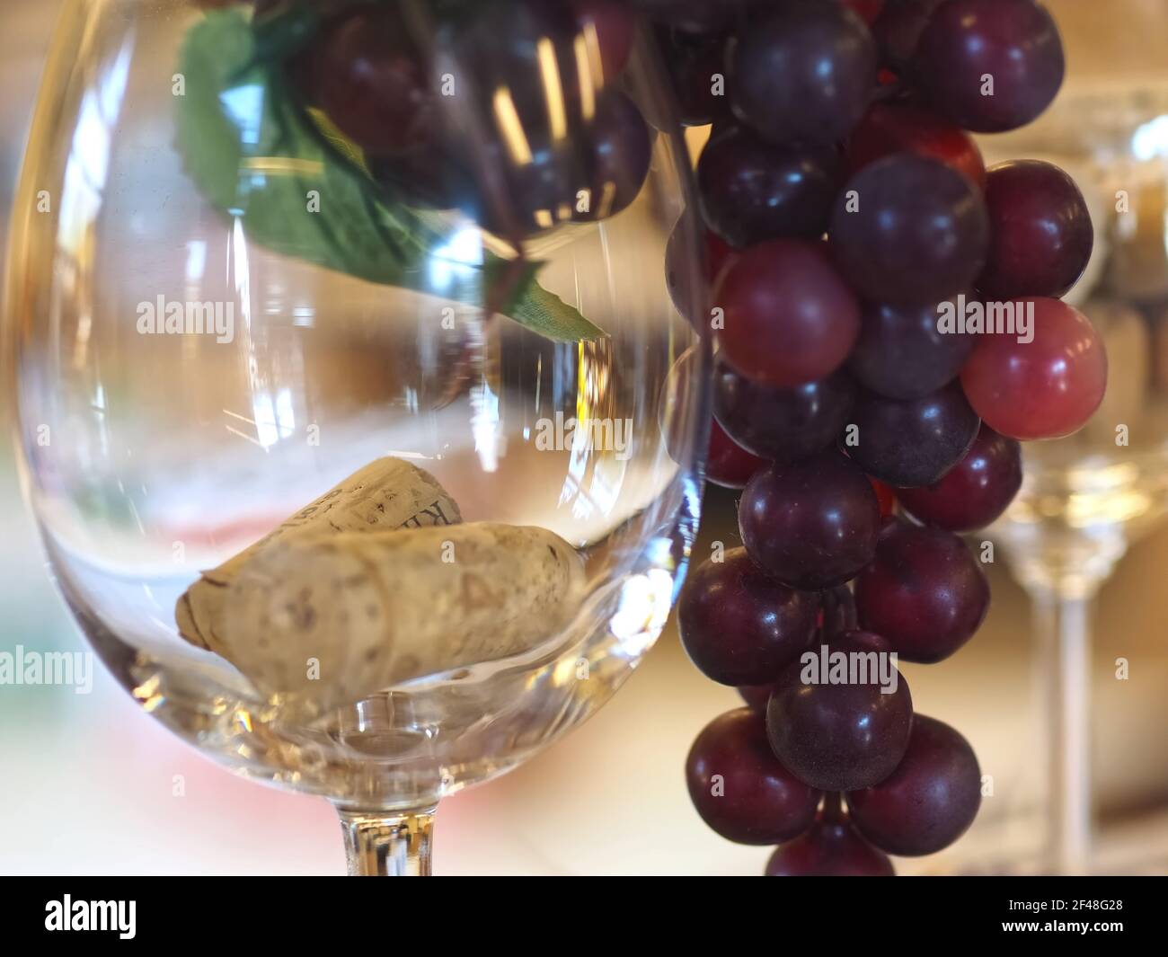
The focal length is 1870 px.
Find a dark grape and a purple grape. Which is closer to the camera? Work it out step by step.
Dark grape: pixel (840, 720), depth ≈ 24.2 cm
Purple grape: pixel (910, 232), depth ≈ 21.7 cm
Compare the depths: 21.7 < 24.2
Answer: purple grape
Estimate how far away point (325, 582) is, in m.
0.21
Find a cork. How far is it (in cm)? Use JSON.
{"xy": [393, 606], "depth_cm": 21.2}
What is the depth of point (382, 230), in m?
0.22
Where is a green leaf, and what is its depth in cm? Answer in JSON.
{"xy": [331, 175], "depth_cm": 22.2}
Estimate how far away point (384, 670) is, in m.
0.21
